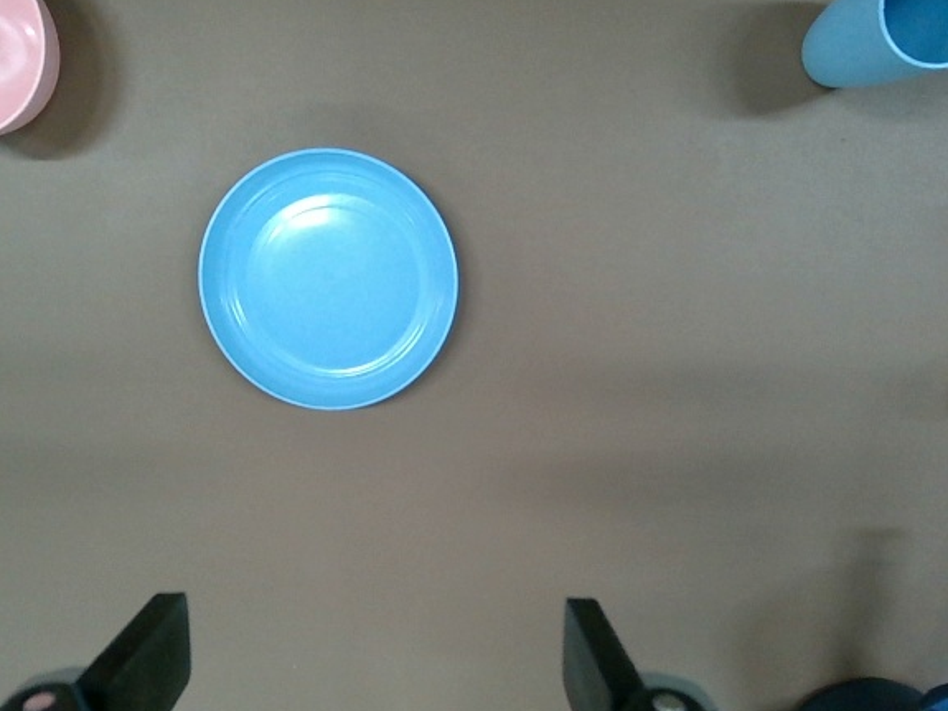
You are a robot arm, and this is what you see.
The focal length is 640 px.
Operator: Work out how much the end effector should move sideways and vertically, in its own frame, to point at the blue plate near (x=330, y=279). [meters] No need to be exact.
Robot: left by 0.06 m, up by 0.10 m
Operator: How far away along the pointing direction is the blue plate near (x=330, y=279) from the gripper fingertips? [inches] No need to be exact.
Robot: 14 in
